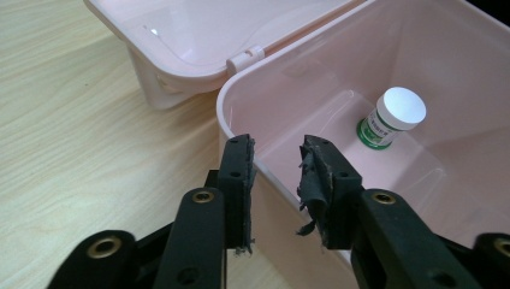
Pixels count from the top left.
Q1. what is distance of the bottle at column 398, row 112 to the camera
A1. It's 0.229 m away.

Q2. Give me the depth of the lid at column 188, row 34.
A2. Around 0.188 m.

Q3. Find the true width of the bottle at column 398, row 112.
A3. My estimate is 0.033 m.

